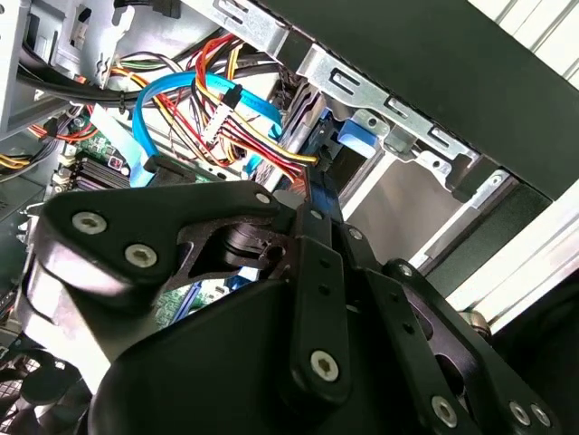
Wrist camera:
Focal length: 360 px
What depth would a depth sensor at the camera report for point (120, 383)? 2.1 inches
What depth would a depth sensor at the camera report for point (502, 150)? 5.6 inches
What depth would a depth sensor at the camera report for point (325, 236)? 4.5 inches
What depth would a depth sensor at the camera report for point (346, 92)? 5.4 inches
